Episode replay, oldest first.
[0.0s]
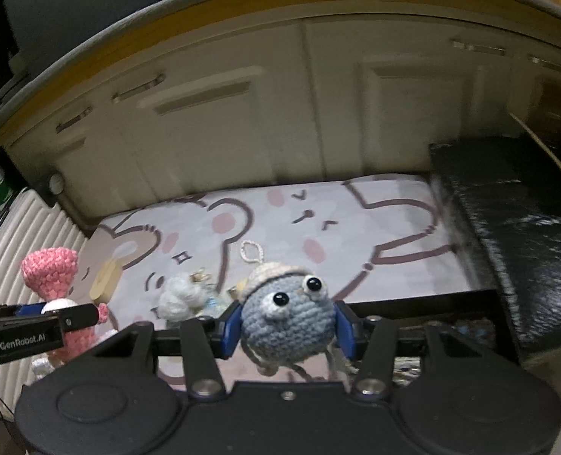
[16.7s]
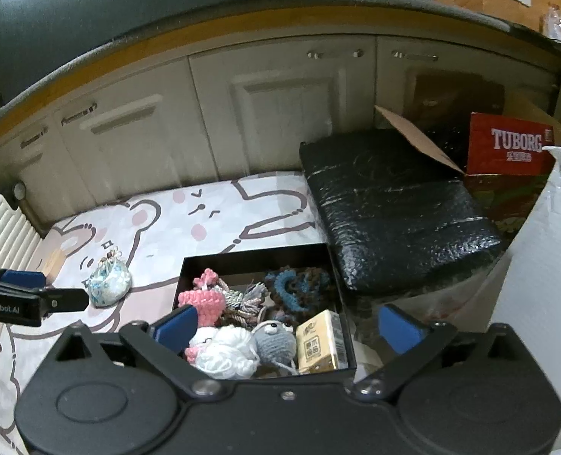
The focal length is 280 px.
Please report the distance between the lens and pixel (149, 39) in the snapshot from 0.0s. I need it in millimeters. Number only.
293

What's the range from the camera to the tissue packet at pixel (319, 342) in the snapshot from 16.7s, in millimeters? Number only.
283

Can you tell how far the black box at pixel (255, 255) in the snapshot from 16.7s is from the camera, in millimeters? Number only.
376

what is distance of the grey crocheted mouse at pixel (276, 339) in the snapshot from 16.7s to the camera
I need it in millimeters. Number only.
284

